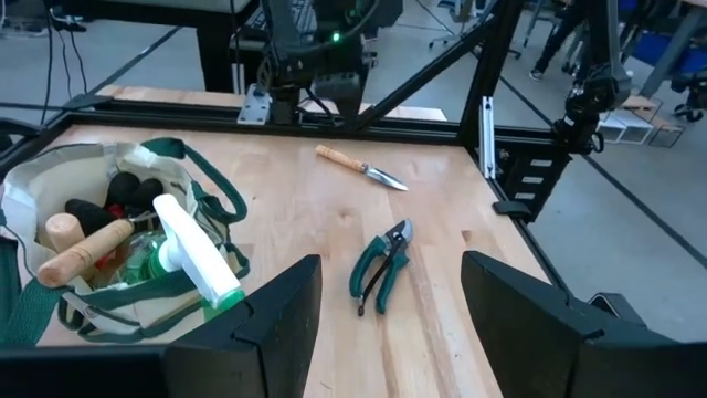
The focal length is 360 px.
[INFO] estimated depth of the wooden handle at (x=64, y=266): 20.6 centimetres
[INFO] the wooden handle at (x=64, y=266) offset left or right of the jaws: Left: 18.0 centimetres
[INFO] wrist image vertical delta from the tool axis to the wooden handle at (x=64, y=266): Down: 5.0 centimetres
